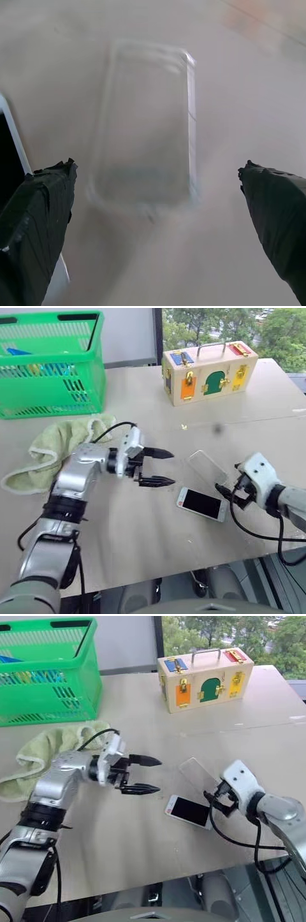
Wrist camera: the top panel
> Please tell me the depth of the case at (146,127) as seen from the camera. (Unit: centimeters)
~15 centimeters
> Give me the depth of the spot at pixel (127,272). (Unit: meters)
~0.11 meters
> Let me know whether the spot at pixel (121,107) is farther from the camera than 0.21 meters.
no
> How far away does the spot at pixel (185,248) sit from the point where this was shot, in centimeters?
~12 centimeters
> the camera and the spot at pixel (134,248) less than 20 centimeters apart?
yes
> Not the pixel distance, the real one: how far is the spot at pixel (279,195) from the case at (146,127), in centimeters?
~9 centimeters
